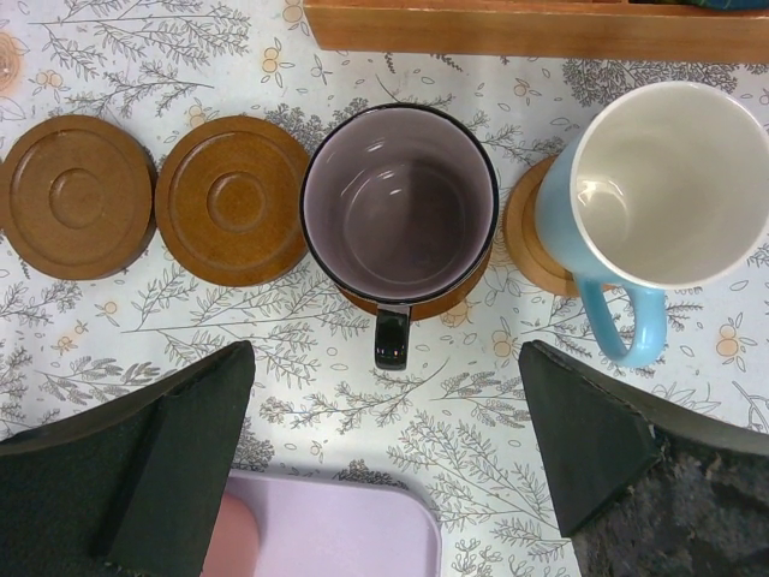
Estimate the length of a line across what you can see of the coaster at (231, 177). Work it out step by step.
Real size ≈ 10.7 cm
Edge pixels: (229, 285), (233, 117)
Size in the image = √((233 − 229)² + (285 − 117)²) = 168 px
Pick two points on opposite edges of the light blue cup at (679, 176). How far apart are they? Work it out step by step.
Real size ≈ 11.1 cm
Edge pixels: (579, 289), (742, 105)
Size in the image = √((742 − 579)² + (289 − 105)²) = 246 px
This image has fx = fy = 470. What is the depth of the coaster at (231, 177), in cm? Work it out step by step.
Distance from the camera = focal length × real size ÷ size in the image = 470 × 10.7 ÷ 168 = 29.9 cm
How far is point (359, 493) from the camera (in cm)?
30.5
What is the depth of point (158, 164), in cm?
31.3
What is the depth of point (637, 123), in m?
0.212
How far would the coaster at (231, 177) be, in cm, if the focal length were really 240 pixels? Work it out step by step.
Distance from the camera = focal length × real size ÷ size in the image = 240 × 10.7 ÷ 168 = 15.3 cm
